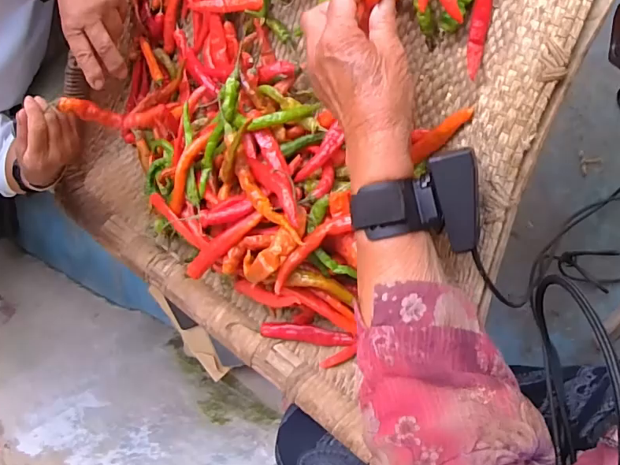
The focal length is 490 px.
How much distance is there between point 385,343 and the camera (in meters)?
0.294

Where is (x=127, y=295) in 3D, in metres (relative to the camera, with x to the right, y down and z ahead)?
(-0.652, 0.214, 1.597)

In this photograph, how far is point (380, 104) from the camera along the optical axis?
308mm

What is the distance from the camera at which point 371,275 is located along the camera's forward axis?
0.314m

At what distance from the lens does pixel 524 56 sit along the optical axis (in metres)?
0.310

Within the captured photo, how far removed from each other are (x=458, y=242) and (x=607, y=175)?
1.375 feet

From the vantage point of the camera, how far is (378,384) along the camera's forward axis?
296 millimetres

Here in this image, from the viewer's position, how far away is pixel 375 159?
30.9 centimetres

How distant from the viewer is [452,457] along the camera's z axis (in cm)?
24.2

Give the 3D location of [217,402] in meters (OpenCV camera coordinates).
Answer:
(-0.247, 0.398, 1.114)

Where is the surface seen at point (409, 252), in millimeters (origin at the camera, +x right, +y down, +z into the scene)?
(64, 13, 309)

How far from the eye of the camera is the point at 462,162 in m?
0.309

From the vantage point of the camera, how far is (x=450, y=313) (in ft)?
1.000
